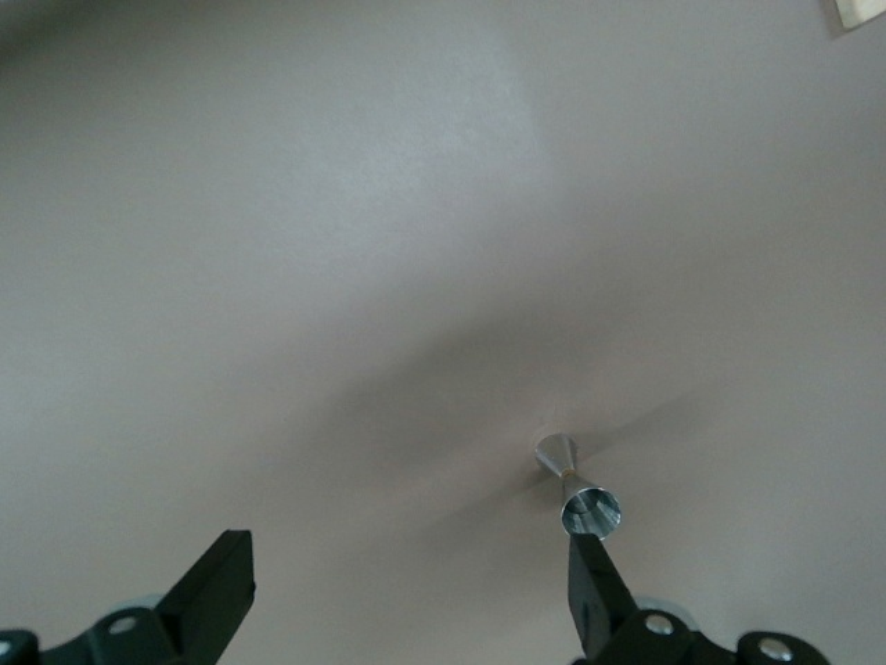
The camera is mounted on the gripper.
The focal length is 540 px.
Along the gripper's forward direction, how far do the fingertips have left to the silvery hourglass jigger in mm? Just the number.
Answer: 257
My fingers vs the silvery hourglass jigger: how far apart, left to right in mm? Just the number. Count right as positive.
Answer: 115
